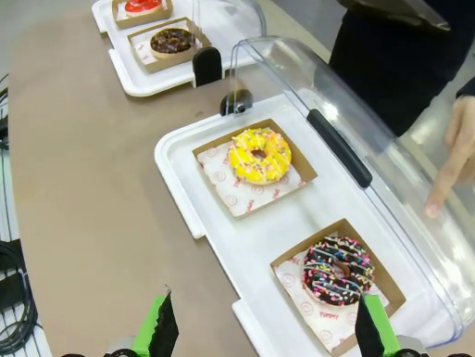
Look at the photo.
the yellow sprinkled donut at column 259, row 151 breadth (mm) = 92
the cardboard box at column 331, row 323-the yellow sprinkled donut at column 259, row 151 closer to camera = cardboard box
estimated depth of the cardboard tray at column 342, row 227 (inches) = 17.9
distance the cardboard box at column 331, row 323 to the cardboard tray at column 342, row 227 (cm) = 13.2
